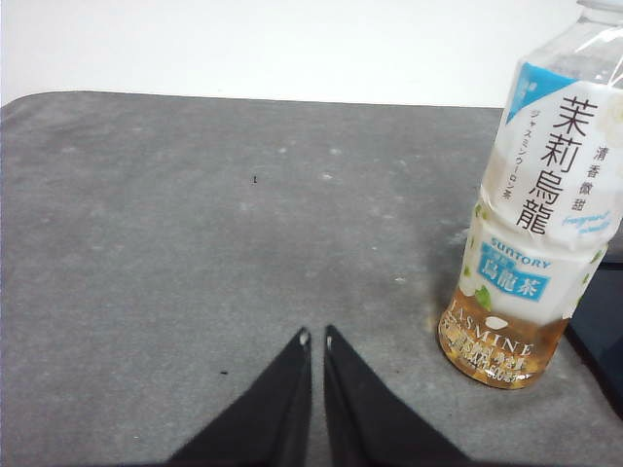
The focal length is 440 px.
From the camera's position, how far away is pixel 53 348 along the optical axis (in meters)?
0.265

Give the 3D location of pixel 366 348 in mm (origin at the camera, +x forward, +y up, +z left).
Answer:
(277, -72, -30)

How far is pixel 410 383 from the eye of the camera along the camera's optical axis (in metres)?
0.257

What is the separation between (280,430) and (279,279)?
25.5cm

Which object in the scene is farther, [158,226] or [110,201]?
[110,201]

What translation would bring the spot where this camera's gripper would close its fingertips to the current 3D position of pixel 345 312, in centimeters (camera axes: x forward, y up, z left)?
(18.0, -2.5, -1.7)

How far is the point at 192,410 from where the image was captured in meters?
0.236

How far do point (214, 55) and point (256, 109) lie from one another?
100mm

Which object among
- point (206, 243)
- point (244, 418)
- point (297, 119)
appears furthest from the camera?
point (297, 119)

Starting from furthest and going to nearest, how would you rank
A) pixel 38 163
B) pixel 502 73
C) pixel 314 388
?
pixel 502 73 → pixel 38 163 → pixel 314 388

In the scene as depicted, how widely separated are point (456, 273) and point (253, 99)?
471 millimetres

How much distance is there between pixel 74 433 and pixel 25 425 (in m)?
0.026

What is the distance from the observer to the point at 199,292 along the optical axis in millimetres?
313

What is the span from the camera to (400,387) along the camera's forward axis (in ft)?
0.833

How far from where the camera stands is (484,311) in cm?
23.8

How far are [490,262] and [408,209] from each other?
8.08 inches

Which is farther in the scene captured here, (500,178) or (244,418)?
(500,178)

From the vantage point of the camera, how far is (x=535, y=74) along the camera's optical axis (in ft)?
0.593

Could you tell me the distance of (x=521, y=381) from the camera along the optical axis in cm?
25.1

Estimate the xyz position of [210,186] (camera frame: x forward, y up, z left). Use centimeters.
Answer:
(44.6, 4.8, 10.9)

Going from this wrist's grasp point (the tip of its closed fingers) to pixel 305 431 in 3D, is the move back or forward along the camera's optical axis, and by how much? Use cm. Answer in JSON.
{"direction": "back", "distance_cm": 2.0}

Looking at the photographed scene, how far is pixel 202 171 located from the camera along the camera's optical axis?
18.60 inches

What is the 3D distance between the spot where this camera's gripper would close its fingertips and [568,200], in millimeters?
135

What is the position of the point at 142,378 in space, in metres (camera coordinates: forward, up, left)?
(0.251, -0.082, 0.099)

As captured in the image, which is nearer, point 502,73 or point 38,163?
point 38,163

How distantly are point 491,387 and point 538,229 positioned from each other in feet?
0.347

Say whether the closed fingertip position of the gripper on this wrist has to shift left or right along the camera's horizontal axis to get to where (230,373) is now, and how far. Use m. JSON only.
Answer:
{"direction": "left", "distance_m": 0.052}
